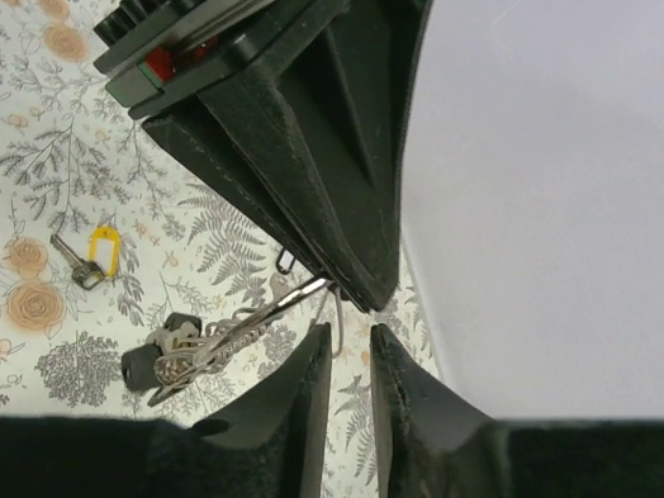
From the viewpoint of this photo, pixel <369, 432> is 58.7 cm away.
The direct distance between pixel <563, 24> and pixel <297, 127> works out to 68.6 cm.
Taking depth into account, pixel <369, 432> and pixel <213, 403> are 21.6 cm apart.
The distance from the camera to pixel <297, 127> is 11.0 cm.
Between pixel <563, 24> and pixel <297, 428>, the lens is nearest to pixel <297, 428>.
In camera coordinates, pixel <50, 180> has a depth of 42.9 cm.
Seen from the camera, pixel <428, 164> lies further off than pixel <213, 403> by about 33.5 cm.
